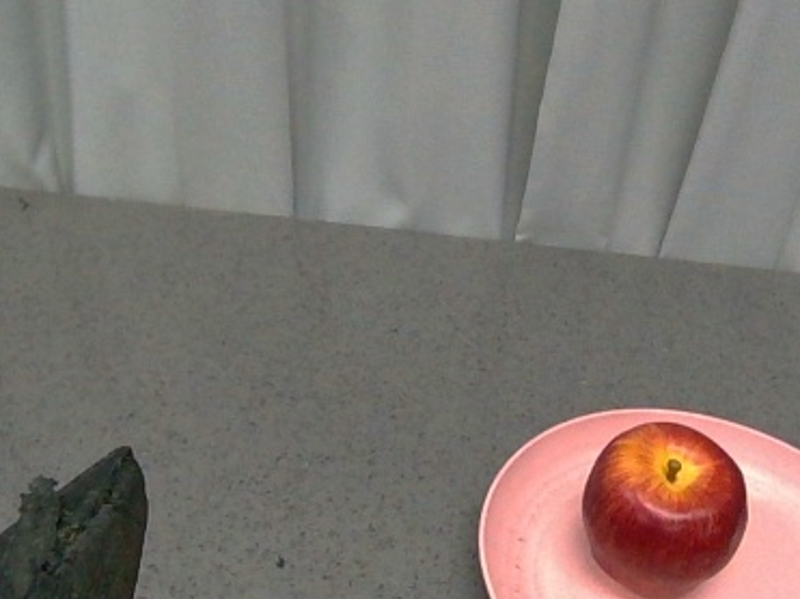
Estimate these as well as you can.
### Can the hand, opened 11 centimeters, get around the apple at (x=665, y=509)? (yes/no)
yes

